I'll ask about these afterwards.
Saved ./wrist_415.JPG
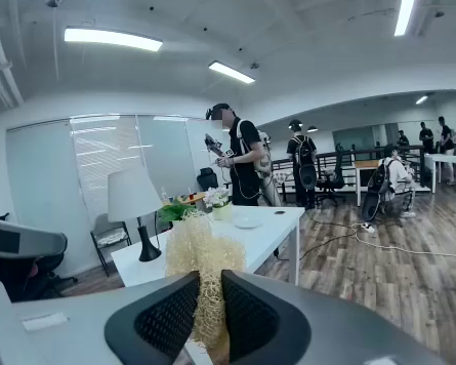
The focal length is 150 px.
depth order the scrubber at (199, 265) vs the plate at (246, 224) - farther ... The plate
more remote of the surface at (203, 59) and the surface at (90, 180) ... The surface at (203, 59)
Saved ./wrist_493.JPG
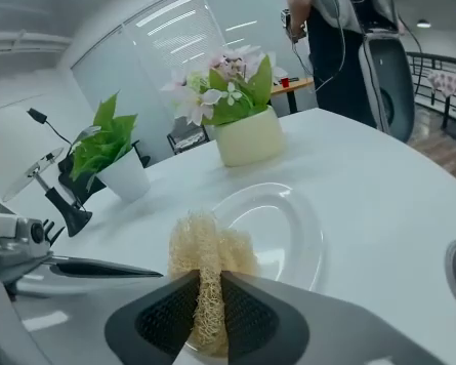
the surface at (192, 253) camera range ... 110 mm
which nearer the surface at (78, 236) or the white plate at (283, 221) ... The white plate at (283, 221)
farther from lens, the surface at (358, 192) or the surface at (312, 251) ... The surface at (358, 192)
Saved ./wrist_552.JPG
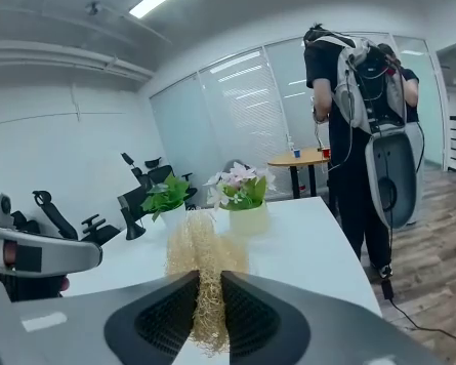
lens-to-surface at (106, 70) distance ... 1566 mm
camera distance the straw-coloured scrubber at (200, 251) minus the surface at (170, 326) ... 43 mm
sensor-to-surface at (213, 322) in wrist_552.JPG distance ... 83 mm
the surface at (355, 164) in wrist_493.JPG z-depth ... 180 mm
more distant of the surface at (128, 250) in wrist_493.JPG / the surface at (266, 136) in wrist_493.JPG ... The surface at (266, 136) in wrist_493.JPG
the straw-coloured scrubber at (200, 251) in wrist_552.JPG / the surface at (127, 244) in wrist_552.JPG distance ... 585 mm
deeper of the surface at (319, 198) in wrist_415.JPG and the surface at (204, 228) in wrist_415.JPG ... The surface at (319, 198) in wrist_415.JPG
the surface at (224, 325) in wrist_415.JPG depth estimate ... 87 mm
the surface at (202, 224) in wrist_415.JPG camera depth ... 119 mm
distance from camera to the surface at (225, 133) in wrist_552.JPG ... 2406 mm
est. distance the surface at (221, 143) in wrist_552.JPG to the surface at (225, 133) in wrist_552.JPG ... 182 mm
